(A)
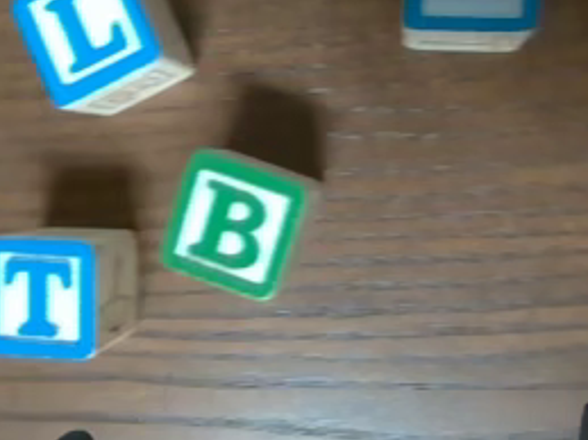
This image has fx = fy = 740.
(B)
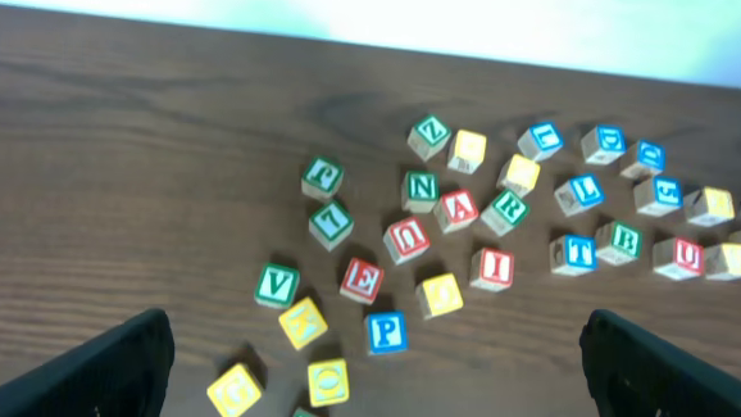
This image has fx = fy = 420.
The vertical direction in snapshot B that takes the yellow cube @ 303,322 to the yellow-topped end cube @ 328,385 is down.
